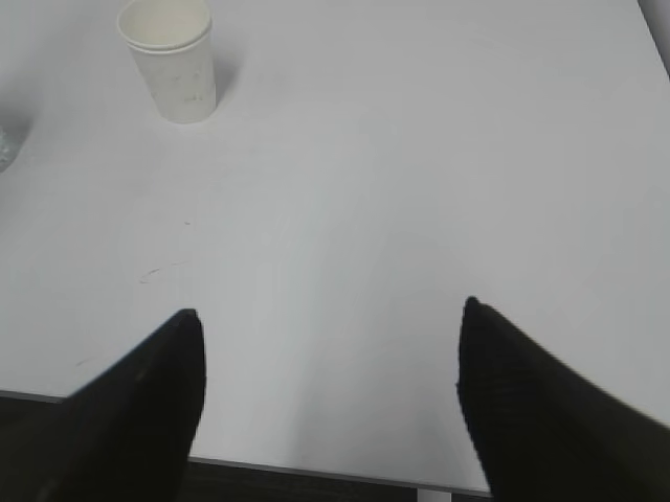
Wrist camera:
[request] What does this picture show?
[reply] It shows a plain white cup standing on a mostly empty white tabletop, with dark gripper fingers at the bottom of the view.
[request] Distance from camera to point (99, 205): does it exceed 19 cm? Return a boolean.
[reply] true
[request] Estimate how far from the lens the cup at (170, 58) is. [centimetres] A rough figure will do. Number only.
[reply] 39
[request] Are the camera and point (491, 294) less than 30 cm apart? Return a boolean.
[reply] false
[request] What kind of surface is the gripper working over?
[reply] A white tabletop
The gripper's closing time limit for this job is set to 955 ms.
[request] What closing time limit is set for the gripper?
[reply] The closing time limit is set to 955 ms.
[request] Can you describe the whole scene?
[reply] A white tabletop with a few faint marks fills most of the view. A white cup that narrows towards one end is near the top left, and part of a shiny, see-through object shows at the left edge. Two dark, blurry gripper fingers reach in from the bottom corners.
